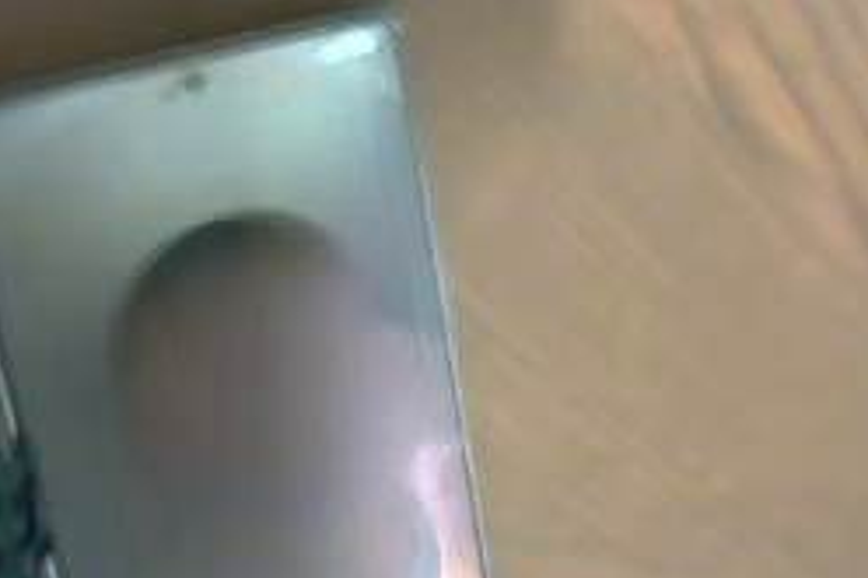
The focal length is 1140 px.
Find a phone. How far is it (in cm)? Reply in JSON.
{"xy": [187, 204], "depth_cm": 18.3}
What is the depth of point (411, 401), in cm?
21.5
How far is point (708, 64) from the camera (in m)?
0.27
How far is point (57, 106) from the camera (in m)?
0.17
